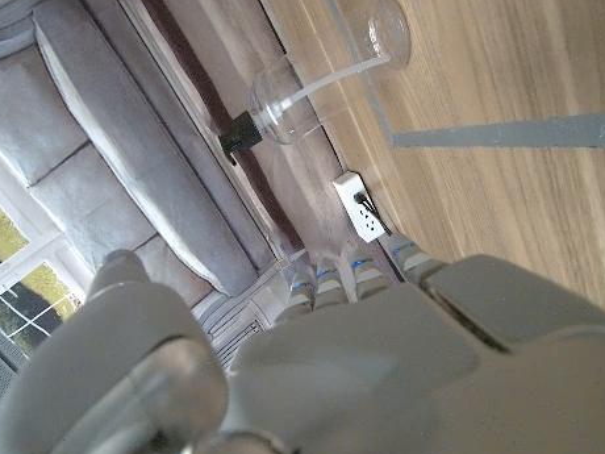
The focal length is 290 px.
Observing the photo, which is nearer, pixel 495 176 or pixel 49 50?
pixel 495 176

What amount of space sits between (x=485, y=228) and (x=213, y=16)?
1.808ft

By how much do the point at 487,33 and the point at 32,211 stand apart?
2.248 ft

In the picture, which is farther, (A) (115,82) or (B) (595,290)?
(A) (115,82)

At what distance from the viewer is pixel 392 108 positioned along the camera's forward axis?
36.7cm

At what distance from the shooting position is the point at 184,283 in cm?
59.1

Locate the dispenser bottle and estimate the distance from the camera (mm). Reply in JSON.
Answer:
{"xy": [305, 96], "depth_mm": 279}

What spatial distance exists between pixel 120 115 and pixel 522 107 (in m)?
0.554

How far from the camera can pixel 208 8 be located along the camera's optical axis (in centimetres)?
53.6

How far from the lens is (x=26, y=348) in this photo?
0.557m

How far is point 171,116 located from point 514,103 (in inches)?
19.87

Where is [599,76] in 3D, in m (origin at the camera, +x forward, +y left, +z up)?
(0.166, -0.145, 0.068)

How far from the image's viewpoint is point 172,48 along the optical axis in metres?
0.511

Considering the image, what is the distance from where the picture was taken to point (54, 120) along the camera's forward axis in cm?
45.8

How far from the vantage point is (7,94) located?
433 millimetres

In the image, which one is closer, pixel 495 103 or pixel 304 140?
pixel 495 103

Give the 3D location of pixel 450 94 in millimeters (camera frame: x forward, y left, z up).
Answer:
(265, -122, 102)

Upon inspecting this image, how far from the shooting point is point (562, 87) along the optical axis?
0.604ft
